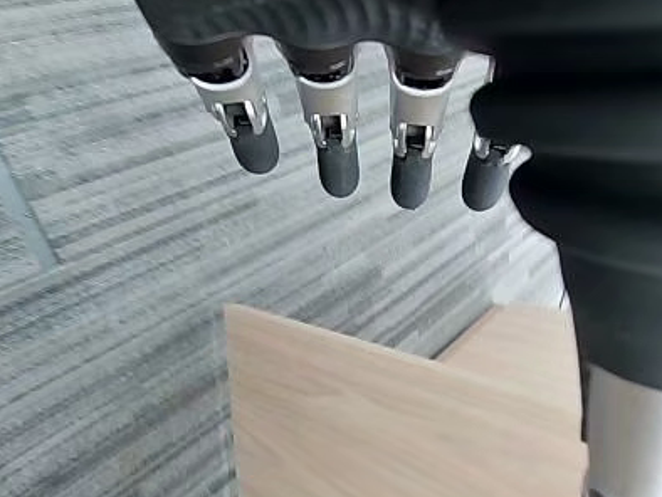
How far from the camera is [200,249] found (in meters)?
0.72

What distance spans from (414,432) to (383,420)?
0.04m

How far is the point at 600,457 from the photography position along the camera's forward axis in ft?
0.23

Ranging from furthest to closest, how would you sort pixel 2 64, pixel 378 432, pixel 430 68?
pixel 2 64
pixel 378 432
pixel 430 68

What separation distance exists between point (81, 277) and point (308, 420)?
0.30 m

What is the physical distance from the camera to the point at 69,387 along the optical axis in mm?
617

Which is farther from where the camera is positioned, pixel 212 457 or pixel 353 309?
pixel 353 309

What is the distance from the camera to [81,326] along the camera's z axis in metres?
0.62

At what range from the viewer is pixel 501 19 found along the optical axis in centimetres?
5.6

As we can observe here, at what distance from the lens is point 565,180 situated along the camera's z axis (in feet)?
0.20

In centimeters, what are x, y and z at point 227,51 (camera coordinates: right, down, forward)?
(-2.3, -4.4, 12.9)

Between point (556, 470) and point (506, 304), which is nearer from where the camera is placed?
point (556, 470)

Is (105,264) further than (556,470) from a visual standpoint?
Yes

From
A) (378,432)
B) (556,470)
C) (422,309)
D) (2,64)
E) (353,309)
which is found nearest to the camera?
(556,470)

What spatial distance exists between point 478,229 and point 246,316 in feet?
2.24

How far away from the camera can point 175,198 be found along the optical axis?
69.5 cm

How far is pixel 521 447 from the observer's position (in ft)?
1.26

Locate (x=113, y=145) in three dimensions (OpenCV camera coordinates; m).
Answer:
(-0.245, -0.114, 0.643)

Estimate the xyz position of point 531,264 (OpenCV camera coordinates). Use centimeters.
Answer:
(52.5, 4.1, 134.3)

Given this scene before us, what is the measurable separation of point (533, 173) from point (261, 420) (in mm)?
643

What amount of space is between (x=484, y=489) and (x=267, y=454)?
0.33 meters

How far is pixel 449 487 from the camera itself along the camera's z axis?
0.44m

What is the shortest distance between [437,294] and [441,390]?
2.168 feet
